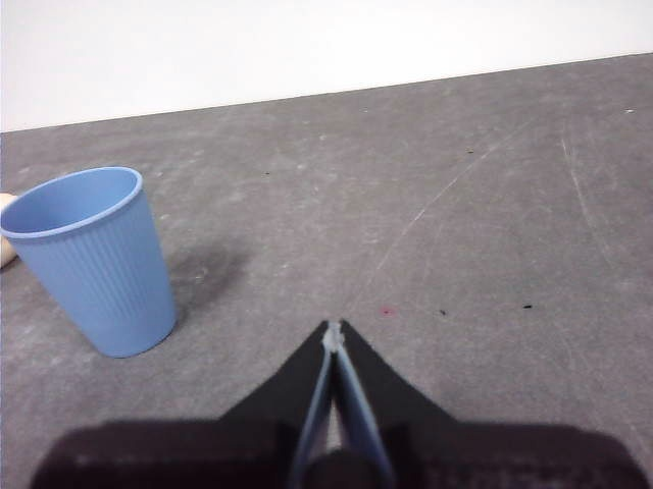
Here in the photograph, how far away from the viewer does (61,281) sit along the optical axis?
260 mm

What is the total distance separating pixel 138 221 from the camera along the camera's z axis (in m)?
0.27

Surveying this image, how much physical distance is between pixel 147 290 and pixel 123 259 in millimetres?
31

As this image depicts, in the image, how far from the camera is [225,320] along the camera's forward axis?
32.0 cm

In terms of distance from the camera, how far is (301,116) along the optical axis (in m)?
0.65

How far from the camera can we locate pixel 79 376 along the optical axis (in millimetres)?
296

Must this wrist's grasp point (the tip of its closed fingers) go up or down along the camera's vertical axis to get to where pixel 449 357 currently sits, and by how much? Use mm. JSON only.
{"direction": "down", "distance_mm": 40}

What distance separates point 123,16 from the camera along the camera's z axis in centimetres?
68.1

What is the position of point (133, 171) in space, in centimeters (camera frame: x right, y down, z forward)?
(-12.7, -4.5, 29.1)

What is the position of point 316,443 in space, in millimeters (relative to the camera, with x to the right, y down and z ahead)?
(-4, 44, 100)

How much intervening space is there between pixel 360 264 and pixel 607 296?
16.3 centimetres

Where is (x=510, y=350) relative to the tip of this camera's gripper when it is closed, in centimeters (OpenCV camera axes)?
(10.0, 3.6, 12.9)

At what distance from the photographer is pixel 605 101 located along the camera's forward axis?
0.54m

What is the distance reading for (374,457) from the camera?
0.08 m

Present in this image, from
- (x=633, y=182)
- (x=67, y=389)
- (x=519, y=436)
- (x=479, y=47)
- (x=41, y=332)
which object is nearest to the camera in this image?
(x=519, y=436)

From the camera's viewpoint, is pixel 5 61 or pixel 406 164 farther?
pixel 5 61

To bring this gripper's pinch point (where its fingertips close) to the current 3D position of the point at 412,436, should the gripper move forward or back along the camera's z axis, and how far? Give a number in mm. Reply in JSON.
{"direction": "back", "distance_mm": 76}

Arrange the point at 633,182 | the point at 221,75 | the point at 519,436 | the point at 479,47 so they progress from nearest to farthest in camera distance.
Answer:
the point at 519,436
the point at 633,182
the point at 479,47
the point at 221,75

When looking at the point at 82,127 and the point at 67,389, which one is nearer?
the point at 67,389

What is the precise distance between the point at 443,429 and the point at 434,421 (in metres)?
0.02

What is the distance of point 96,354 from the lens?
1.022 feet

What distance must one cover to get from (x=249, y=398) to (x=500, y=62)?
71.8cm

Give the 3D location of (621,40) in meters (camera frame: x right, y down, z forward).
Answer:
(0.409, -0.290, 0.655)

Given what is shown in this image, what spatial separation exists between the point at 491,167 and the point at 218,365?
1.022 ft

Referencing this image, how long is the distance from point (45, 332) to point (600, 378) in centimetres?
36.2

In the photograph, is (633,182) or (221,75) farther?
(221,75)

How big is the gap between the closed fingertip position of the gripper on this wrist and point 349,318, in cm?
17.2
